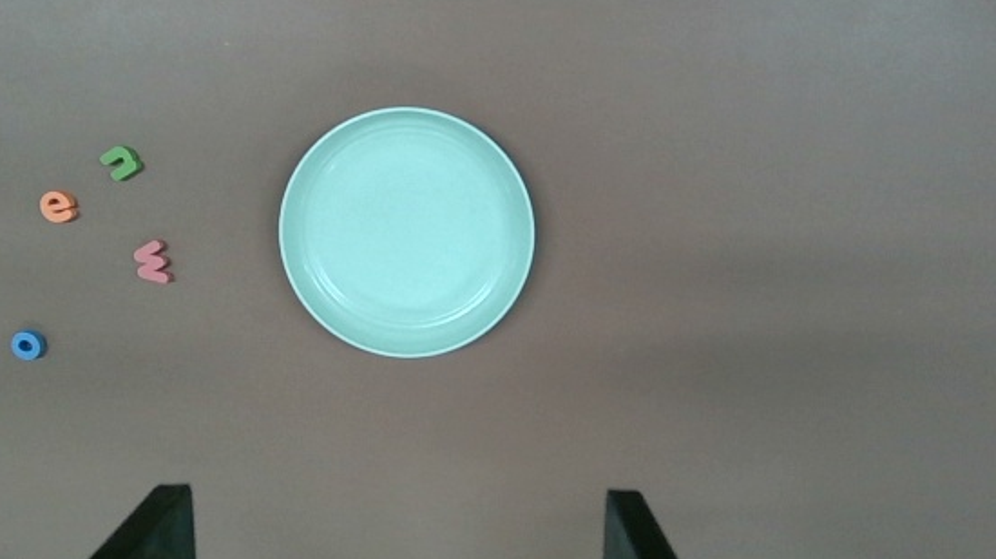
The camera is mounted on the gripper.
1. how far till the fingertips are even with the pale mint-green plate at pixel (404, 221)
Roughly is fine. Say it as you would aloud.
sixteen inches
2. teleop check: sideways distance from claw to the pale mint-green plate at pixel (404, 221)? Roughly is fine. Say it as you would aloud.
one inch left
